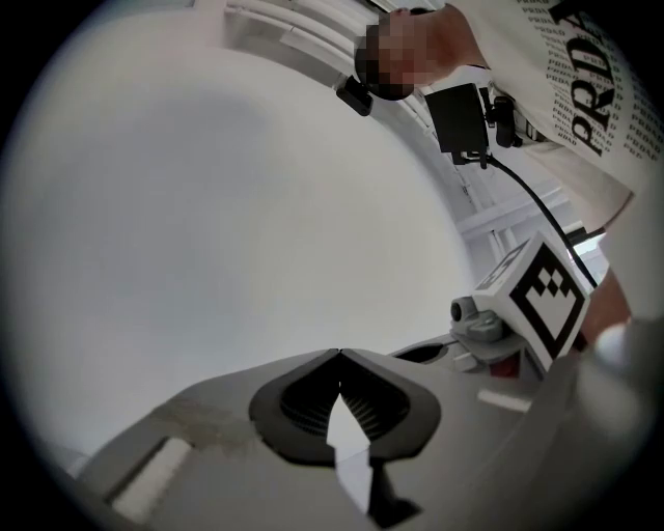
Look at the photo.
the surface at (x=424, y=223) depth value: 29 inches
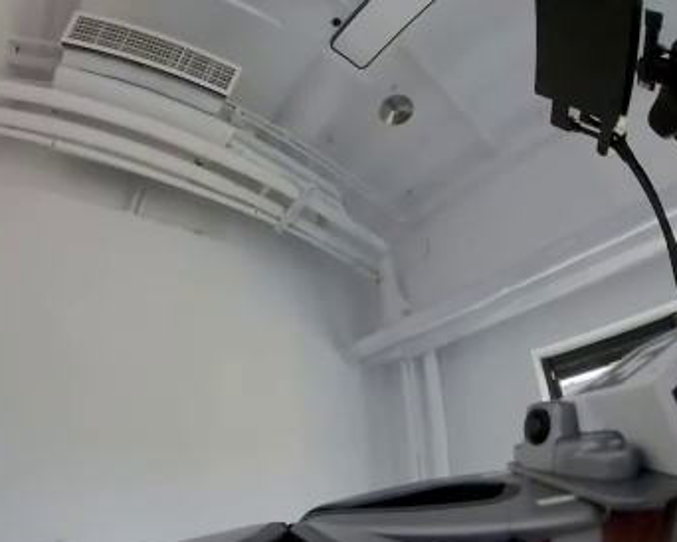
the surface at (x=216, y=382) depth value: 58 inches
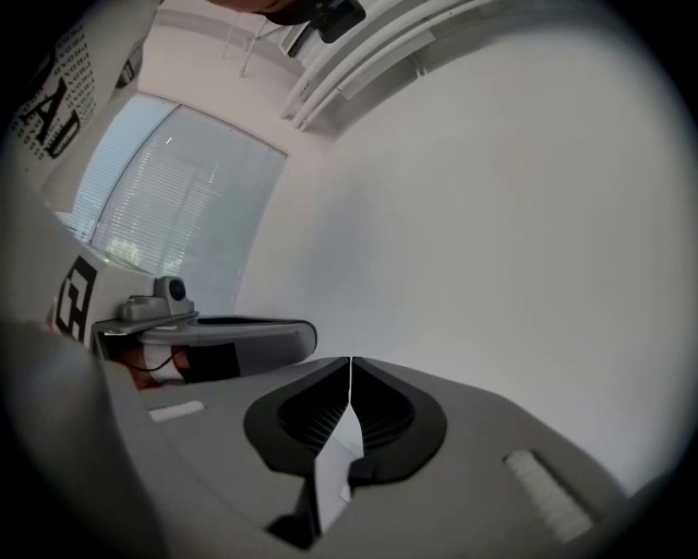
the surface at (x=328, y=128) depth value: 54 inches
